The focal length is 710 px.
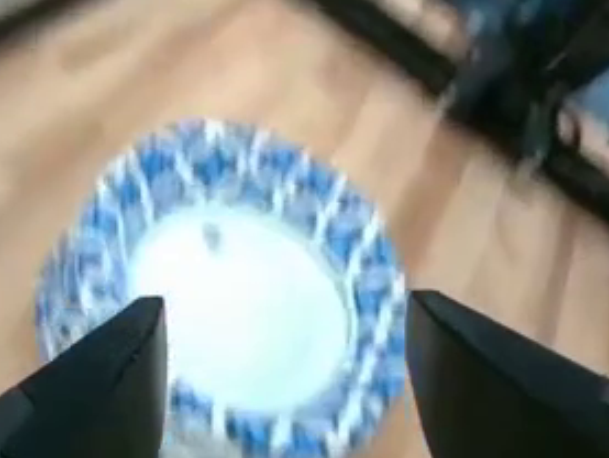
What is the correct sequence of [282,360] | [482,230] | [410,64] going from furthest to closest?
1. [410,64]
2. [482,230]
3. [282,360]

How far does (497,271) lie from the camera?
647 millimetres

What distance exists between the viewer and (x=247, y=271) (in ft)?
1.323

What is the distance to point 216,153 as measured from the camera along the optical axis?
0.389 metres

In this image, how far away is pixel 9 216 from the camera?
430 millimetres

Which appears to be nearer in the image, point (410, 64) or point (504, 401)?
point (504, 401)

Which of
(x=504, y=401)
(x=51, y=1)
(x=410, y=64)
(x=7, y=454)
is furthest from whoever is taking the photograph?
(x=410, y=64)

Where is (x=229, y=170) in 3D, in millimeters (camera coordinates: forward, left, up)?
(395, 43, 33)

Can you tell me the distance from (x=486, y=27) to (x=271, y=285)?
1.875 feet

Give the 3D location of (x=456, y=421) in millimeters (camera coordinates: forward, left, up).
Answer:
(92, -18, -24)

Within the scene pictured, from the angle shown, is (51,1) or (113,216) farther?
(51,1)

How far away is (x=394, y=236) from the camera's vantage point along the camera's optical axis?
0.607m

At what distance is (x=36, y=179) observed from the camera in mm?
457

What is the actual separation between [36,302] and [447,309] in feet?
1.161

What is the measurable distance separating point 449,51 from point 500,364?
2.580 ft

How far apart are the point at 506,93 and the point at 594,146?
178 mm

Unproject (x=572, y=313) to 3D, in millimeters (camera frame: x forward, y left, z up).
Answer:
(662, -233, -74)

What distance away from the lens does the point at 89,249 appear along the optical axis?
12.84 inches

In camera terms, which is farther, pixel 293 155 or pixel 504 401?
pixel 293 155

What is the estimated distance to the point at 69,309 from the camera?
0.325 meters

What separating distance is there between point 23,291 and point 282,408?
6.60 inches

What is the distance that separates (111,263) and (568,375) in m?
0.276

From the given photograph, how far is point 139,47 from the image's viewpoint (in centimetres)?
58.5
